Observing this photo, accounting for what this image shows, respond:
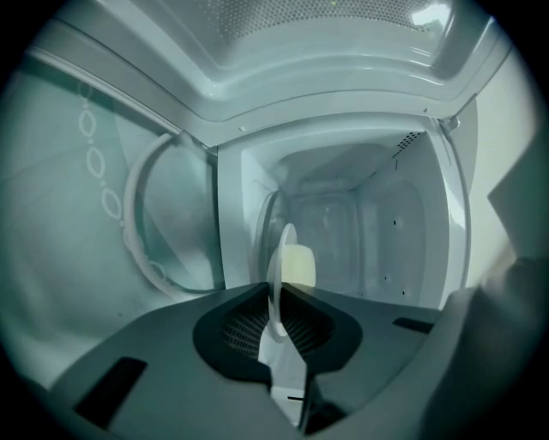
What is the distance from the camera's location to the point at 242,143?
0.376 ft

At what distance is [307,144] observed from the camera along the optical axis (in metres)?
0.114

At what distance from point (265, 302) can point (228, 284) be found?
0.157 feet

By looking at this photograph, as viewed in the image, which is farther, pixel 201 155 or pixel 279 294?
pixel 201 155

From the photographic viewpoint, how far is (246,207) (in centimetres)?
12.4

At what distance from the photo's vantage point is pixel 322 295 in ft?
0.235

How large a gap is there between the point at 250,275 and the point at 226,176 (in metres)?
0.101

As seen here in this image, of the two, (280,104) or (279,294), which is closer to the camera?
(280,104)

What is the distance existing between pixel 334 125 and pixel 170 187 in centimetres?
14.9

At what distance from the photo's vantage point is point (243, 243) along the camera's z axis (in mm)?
119

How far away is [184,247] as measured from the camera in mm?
101

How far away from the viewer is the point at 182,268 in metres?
0.096

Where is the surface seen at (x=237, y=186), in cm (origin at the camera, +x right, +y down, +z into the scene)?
(-3.6, -3.3, 12.1)

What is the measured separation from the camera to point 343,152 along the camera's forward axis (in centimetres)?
12.6

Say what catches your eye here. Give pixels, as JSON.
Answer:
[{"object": "dish", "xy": [292, 265]}]

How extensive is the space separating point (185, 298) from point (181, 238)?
55mm

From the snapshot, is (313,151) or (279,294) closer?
(279,294)

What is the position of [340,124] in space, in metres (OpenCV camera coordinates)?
(0.056, -0.081, 0.087)
